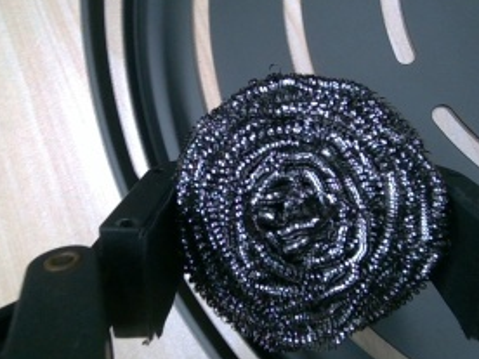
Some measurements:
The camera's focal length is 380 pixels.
What's the minimum gripper opening that fits around the scourer? Use centimetres.
5.3
